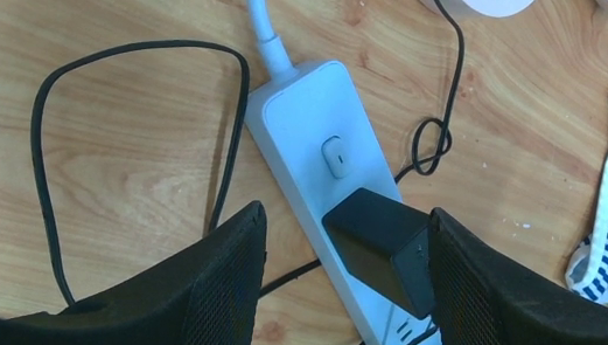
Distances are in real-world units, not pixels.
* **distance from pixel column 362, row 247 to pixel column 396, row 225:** 0.016 m
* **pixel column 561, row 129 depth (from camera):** 0.343 m
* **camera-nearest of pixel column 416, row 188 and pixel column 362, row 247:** Pixel column 362, row 247
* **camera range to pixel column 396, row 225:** 0.190 m
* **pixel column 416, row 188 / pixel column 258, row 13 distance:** 0.139 m
